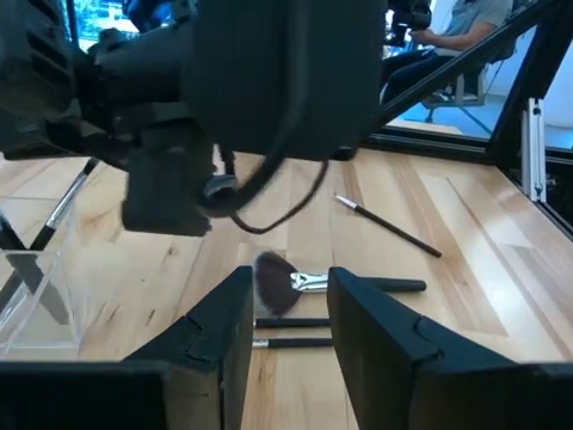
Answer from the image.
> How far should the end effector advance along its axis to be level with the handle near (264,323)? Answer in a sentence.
In the pointing direction, the distance still to close between the jaws and the handle near (264,323) is 14.7 centimeters.
